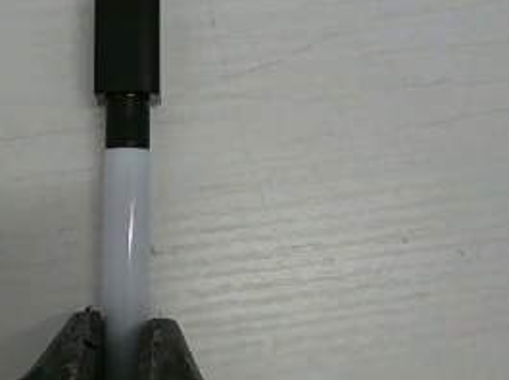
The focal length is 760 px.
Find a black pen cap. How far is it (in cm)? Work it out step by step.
Position in the image: (125, 39)
Edge pixels: (95, 22), (158, 22)
Size in pixels = 158 − 95 = 63 px
True size ≈ 1.2 cm
Distance from the camera = focal length × true size ÷ size in pixels = 760 × 1.2 ÷ 63 = 14.5 cm
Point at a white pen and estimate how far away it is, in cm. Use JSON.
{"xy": [123, 215], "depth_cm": 14.9}
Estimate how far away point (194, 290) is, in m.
0.154
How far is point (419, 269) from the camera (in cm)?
15.9
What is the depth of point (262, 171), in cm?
15.7
